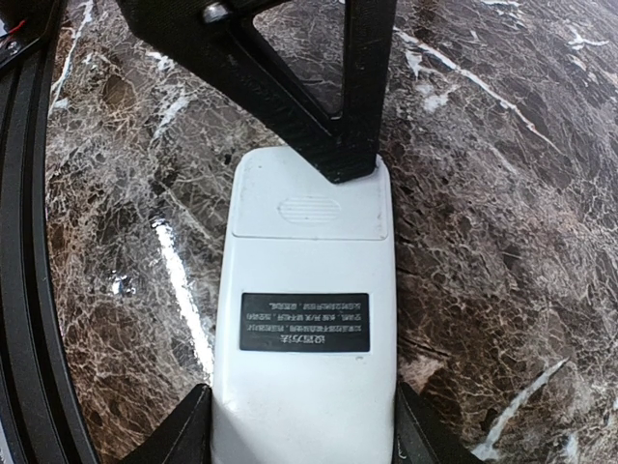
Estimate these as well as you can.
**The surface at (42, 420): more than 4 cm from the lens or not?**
yes

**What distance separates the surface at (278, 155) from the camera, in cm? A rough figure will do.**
11 cm, roughly.

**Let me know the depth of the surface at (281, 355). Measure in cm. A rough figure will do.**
Around 9 cm.

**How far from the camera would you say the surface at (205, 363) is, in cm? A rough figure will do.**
I'd say 11 cm.

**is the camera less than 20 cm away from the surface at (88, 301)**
yes

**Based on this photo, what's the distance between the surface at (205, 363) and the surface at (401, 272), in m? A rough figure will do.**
The distance is about 0.08 m.

